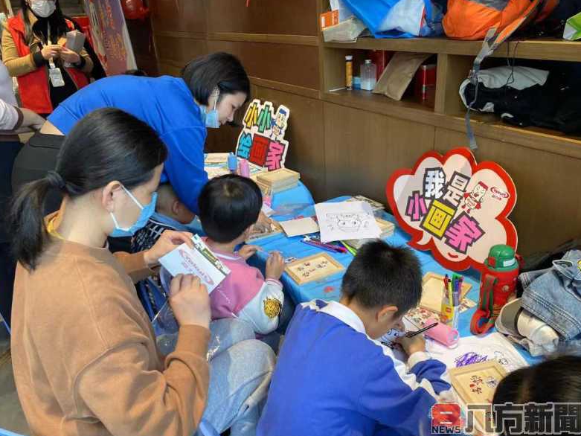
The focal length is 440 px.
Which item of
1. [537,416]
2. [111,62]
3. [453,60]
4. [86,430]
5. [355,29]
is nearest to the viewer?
[537,416]

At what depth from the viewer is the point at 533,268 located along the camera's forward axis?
4.60 feet

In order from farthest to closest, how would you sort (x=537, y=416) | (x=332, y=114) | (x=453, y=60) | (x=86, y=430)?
(x=332, y=114) > (x=453, y=60) > (x=86, y=430) > (x=537, y=416)

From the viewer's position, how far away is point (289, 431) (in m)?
1.07

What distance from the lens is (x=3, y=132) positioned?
6.46ft

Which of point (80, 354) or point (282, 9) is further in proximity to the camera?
point (282, 9)

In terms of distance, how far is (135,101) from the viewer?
1.73 metres

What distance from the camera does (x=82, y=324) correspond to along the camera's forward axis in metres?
0.83

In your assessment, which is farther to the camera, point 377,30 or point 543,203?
point 377,30

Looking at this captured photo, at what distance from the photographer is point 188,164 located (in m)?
1.83

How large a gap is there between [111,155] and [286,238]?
118 cm

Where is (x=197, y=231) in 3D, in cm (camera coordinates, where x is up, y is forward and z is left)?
(-7, 214, 45)

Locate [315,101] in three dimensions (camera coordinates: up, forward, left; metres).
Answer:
(0.65, 2.48, -0.14)

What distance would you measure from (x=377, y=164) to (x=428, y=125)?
40cm

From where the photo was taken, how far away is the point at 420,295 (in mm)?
1266

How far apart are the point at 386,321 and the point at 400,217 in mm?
853

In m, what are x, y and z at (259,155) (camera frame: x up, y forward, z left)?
(0.42, 2.94, 0.20)

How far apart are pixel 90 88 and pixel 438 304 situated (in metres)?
1.54

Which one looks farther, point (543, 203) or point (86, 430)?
point (543, 203)

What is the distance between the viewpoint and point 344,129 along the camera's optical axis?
7.63 ft

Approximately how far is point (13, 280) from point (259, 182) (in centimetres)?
134

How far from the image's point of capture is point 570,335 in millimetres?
1176

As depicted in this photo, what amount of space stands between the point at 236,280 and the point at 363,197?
0.94 m
